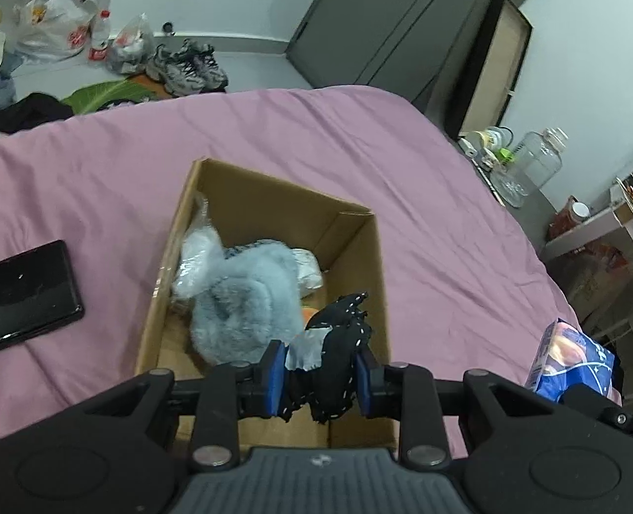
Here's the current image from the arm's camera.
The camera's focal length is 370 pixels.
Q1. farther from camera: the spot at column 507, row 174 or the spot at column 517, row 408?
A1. Farther: the spot at column 507, row 174

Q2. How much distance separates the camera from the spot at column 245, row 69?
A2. Depth: 54.1 inches.

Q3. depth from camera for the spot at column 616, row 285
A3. I'd say 30.0 inches.

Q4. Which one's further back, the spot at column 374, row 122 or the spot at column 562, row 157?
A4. My answer is the spot at column 562, row 157.

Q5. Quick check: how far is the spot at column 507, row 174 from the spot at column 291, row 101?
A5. It's about 22.3 inches.

